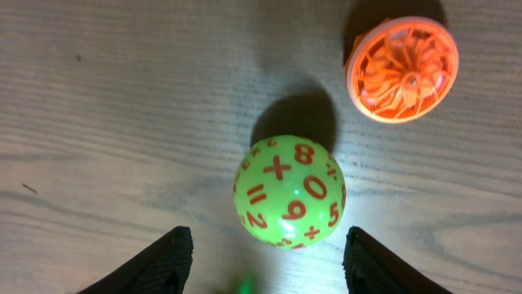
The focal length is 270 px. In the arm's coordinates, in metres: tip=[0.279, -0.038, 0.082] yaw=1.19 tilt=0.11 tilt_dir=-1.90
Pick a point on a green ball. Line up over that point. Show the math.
Green ball: at (290, 192)
Where the gripper would land: (269, 181)
Offset right in the picture ≈ 0.011 m
Offset up in the picture ≈ -0.002 m
Picture right, in the arm's axes = (cos(yaw), sin(yaw)) = (cos(1.19), sin(1.19)) = (0.372, 0.928)
Picture up, in the arm's axes = (-sin(yaw), cos(yaw)) = (-0.928, 0.372)
Move = offset right * picture right + offset up * picture up = 0.011 * (0.372, 0.928) + (-0.002) * (-0.928, 0.372) = (0.006, 0.009) m
Target = tip + move = (0.279, -0.038) + (0.006, 0.009) = (0.285, -0.029) m
Distance to move = sqrt(0.006^2 + 0.009^2) = 0.011 m
Already lined up (within 0.02 m)? 0.011 < 0.02, so yes
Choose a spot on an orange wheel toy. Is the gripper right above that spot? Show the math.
Orange wheel toy: at (401, 69)
Where the gripper would land: (269, 181)
Offset right in the picture ≈ 0.060 m
Offset up in the picture ≈ 0.051 m
Picture right, in the arm's axes = (cos(yaw), sin(yaw)) = (cos(1.19), sin(1.19)) = (0.372, 0.928)
Picture up, in the arm's axes = (-sin(yaw), cos(yaw)) = (-0.928, 0.372)
Move = offset right * picture right + offset up * picture up = 0.060 * (0.372, 0.928) + 0.051 * (-0.928, 0.372) = (-0.025, 0.075) m
Target = tip + move = (0.279, -0.038) + (-0.025, 0.075) = (0.254, 0.037) m
Distance to move = sqrt((-0.025)^2 + 0.075^2) = 0.079 m
Lined up (within 0.02 m)? 0.079 >= 0.02, so no
